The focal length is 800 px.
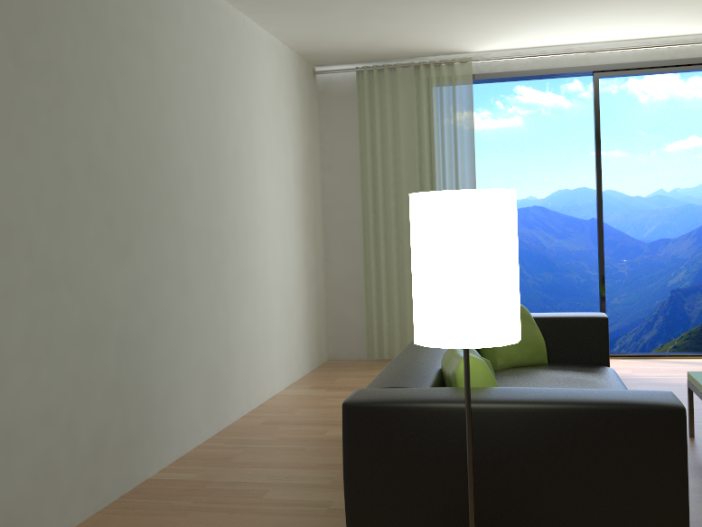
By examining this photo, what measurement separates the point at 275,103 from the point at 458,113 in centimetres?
170

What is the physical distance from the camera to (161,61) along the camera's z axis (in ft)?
13.6

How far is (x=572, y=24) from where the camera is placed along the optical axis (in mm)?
5912

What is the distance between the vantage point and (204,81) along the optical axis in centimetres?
468

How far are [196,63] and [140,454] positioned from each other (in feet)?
7.14

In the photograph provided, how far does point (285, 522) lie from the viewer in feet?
10.6

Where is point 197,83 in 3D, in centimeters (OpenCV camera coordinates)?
(-88, -103, 458)

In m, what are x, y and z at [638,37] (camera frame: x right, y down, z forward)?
(2.32, -1.82, 6.39)

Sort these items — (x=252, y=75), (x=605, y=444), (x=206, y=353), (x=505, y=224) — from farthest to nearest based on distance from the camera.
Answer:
(x=252, y=75) > (x=206, y=353) > (x=605, y=444) > (x=505, y=224)

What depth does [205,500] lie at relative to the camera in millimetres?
3537

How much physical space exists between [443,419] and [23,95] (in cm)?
195

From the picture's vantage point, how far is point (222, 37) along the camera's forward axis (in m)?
4.98

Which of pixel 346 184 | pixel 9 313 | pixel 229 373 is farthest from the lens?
pixel 346 184

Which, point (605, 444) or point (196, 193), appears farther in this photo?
point (196, 193)

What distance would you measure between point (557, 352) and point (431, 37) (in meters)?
2.82

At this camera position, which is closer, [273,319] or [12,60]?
[12,60]

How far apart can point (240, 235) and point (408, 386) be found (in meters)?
2.72

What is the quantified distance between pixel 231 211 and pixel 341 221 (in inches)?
89.2

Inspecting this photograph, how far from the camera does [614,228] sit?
12.6 metres

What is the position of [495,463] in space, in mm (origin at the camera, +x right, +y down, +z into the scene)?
(427, 589, 2370)

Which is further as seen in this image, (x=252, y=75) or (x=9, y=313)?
(x=252, y=75)

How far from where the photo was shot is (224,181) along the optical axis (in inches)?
195

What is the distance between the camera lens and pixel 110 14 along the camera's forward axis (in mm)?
3646
